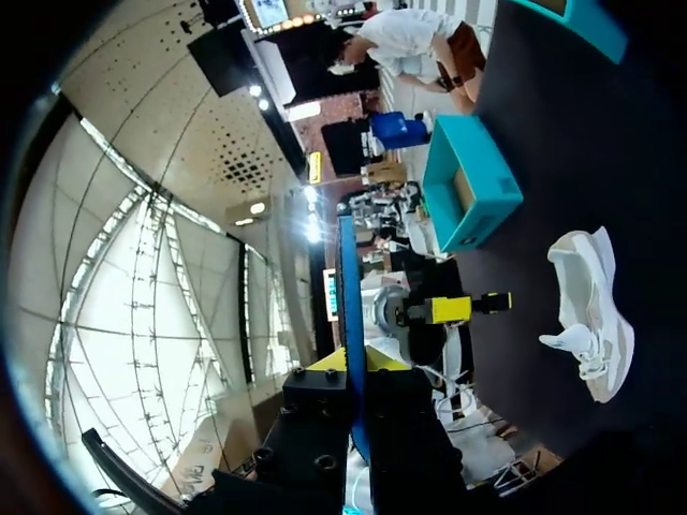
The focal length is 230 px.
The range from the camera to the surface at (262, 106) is 5.0 m.
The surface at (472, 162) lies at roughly 0.4 m from the camera.
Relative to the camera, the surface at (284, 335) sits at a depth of 6.9 m.
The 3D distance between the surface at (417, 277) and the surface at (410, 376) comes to 1.9 m.
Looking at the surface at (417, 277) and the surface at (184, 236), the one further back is the surface at (184, 236).
